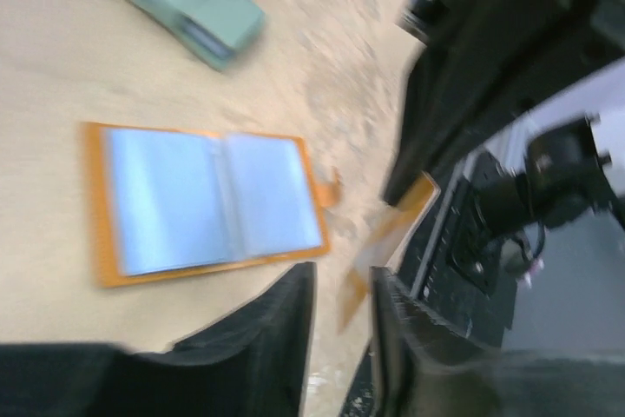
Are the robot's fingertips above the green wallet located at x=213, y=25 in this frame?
no
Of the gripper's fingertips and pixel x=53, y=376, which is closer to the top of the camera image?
the gripper's fingertips
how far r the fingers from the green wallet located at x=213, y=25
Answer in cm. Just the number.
23.5
